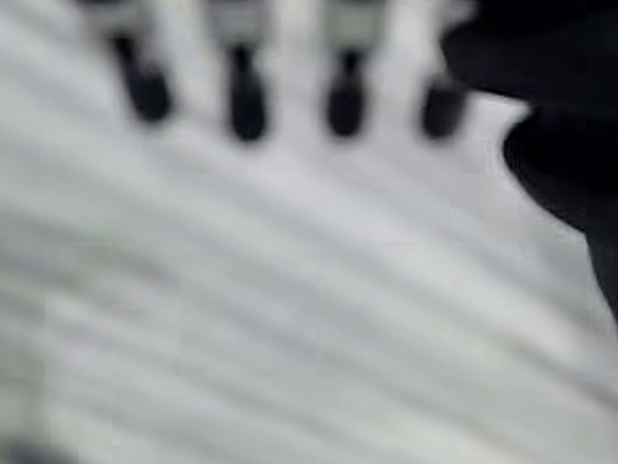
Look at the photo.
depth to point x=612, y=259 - 3 in
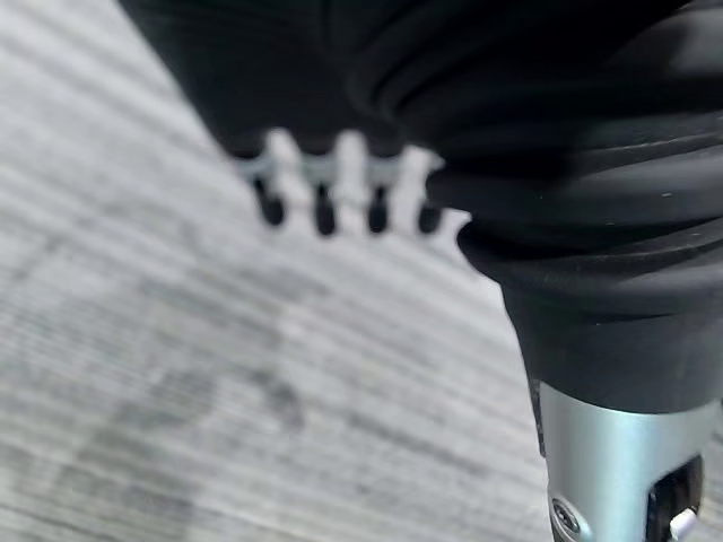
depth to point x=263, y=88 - 3 in
